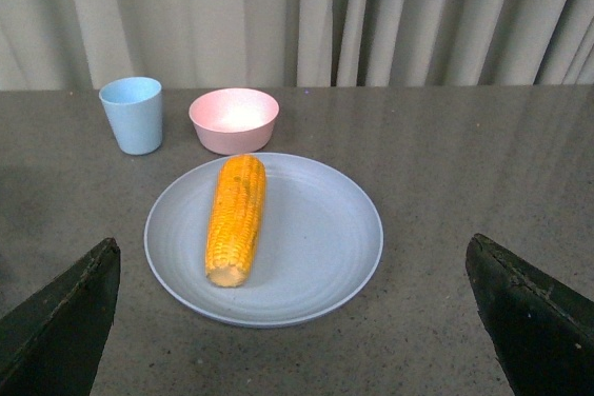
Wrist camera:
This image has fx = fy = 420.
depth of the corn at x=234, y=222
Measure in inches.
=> Maybe 14.8in.
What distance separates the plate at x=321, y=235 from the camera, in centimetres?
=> Somewhere near 41.8cm.
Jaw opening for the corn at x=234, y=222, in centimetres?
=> Around 4.7cm across.
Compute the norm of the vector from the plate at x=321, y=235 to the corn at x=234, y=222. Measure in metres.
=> The distance is about 0.097m.
